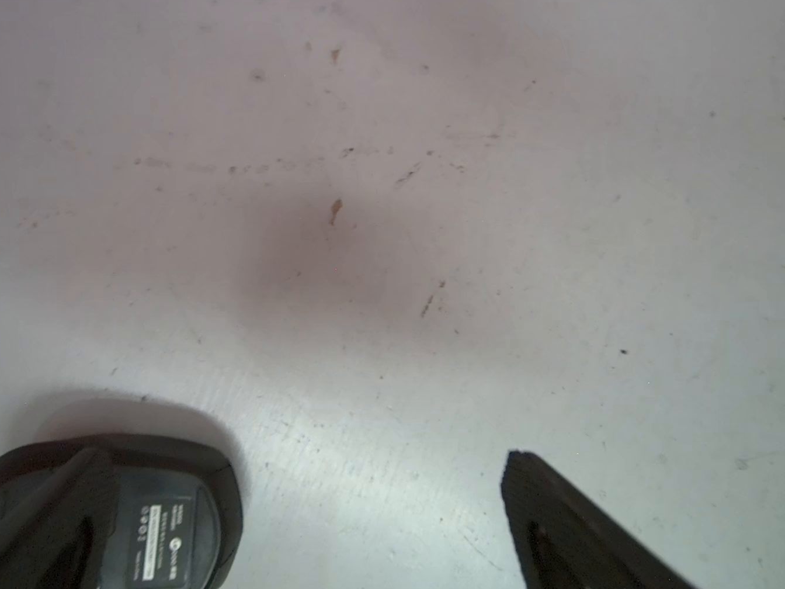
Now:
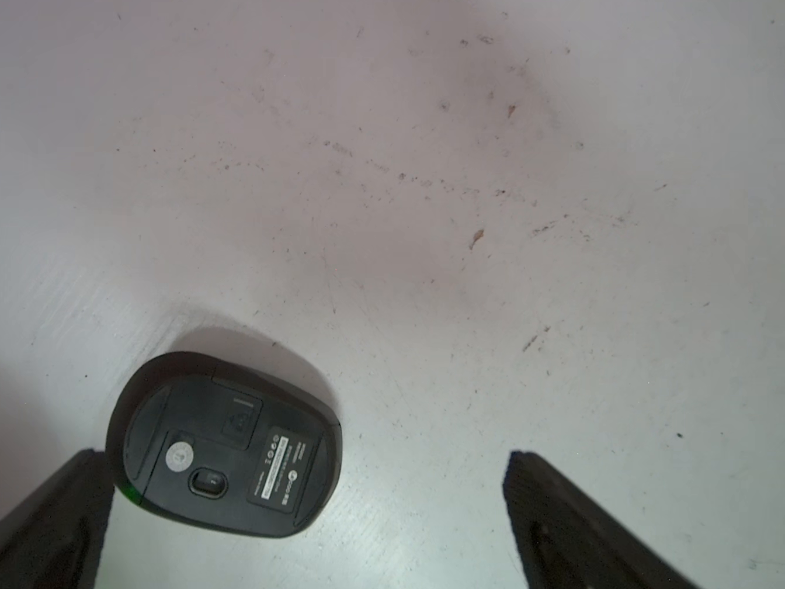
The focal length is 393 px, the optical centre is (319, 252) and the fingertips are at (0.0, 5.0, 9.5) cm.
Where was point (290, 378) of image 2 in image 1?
[169, 430]
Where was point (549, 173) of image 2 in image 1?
[398, 111]
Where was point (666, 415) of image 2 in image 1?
[603, 334]
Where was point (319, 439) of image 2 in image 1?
[196, 493]
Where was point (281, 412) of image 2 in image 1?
[144, 479]
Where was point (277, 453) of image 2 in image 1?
[150, 526]
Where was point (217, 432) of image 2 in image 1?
[71, 528]
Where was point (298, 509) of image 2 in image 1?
[191, 578]
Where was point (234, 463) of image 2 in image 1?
[101, 554]
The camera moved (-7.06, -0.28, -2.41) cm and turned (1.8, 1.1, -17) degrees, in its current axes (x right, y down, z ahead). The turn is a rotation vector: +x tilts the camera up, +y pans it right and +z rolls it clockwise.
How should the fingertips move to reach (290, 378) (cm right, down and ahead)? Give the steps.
Match in image 1: (169, 430)
Lens distortion: small
Without the rotation = (169, 430) rotated by (-1.8, -1.1, 17) degrees = (110, 392)
Parallax in x = 110 - 290 = -180 px
Pixels from centre = 110 - 319 = -209 px
Depth = (focal length * move right - pixels from centre * move ahead) / parallax = (393 * (-7.06) - (-209) * (-2.41)) / (-180) = (-2774.58 - 503.69) / (-180) = -3278.27 / (-180) = 18.2 cm
Right of the camera ~ -1.3 cm
Down from the camera ~ 5.5 cm
Offset = (right, down, depth) - fingertips = (-1.3, 5.5, 18.2) - (0.0, 5.0, 9.5) = (-1.3, 0.5, 8.7) cm
Between the fingers? no
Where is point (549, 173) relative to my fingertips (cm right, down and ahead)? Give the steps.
Match in image 1: (398, 111)
Lens distortion: small
Without the rotation = (398, 111) rotated by (-1.8, -1.1, 17) degrees = (425, 153)
Parallax in x = 425 - 549 = -124 px
Pixels from centre = 425 - 319 = 106 px
Depth = (focal length * move right - pixels from centre * move ahead) / parallax = (393 * (-7.06) - 106 * (-2.41)) / (-124) = (-2774.58 - (-255.46)) / (-124) = -2519.12 / (-124) = 20.3 cm
Right of the camera ~ 11.9 cm
Down from the camera ~ -3.8 cm
Offset = (right, down, depth) - fingertips = (11.9, -3.8, 20.3) - (0.0, 5.0, 9.5) = (11.9, -8.8, 10.8) cm
Between the fingers? no
